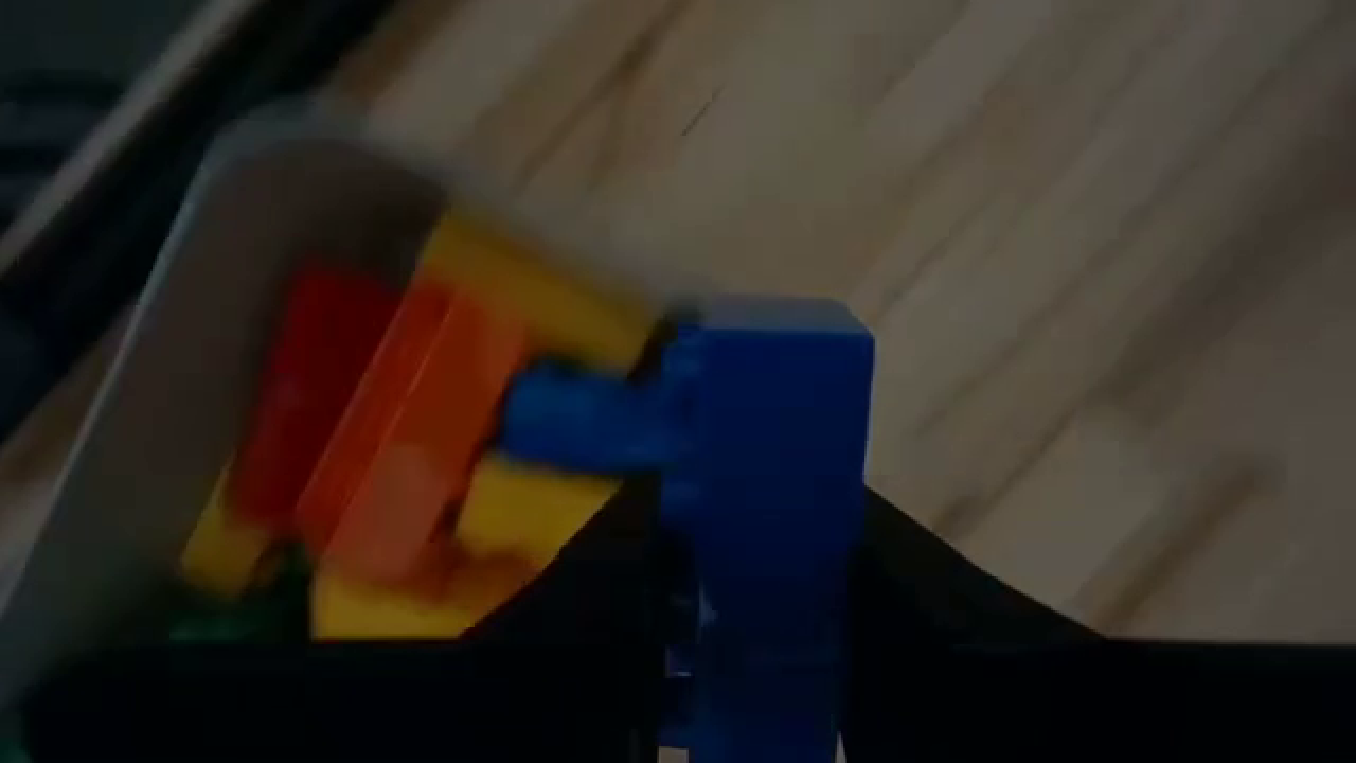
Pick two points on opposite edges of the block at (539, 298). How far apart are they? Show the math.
Real size ≈ 6.2 cm
Edge pixels: (428, 243), (640, 349)
Apparent size = √((640 - 428)² + (349 - 243)²) = 237 px
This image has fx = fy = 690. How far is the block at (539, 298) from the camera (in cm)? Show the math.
Distance = focal length · real size / apparent size = 690 · 6.2 / 237 = 18.1 cm
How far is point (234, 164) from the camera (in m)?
0.135
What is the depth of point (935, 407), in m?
0.225
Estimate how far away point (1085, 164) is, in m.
0.224
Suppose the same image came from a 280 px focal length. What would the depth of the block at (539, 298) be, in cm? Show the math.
Distance = focal length · real size / apparent size = 280 · 6.2 / 237 = 7.3 cm
